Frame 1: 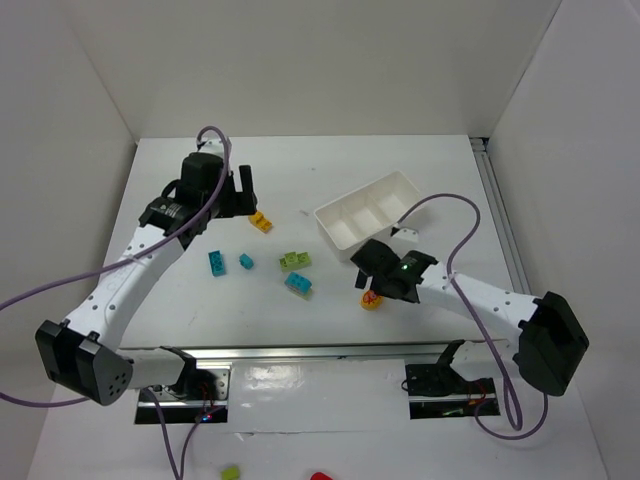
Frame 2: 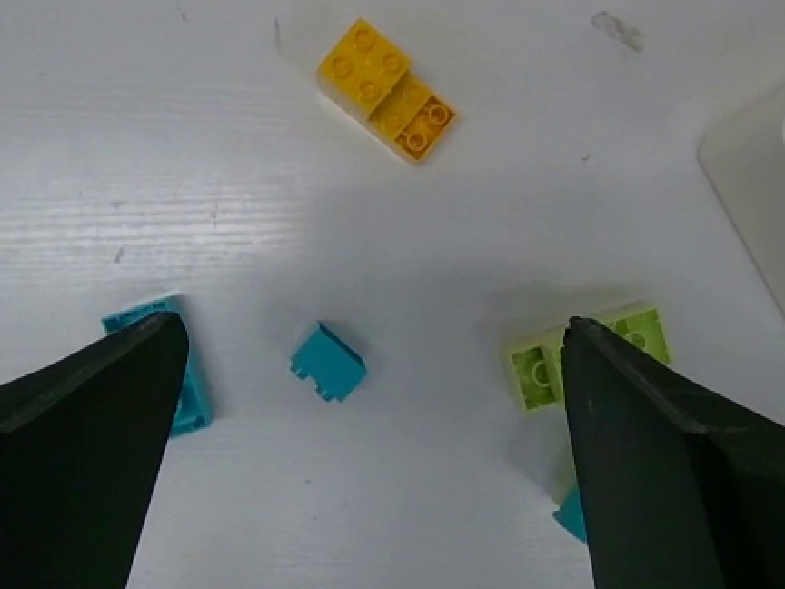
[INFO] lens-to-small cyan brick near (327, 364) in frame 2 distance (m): 0.327
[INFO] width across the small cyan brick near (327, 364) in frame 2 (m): 0.032
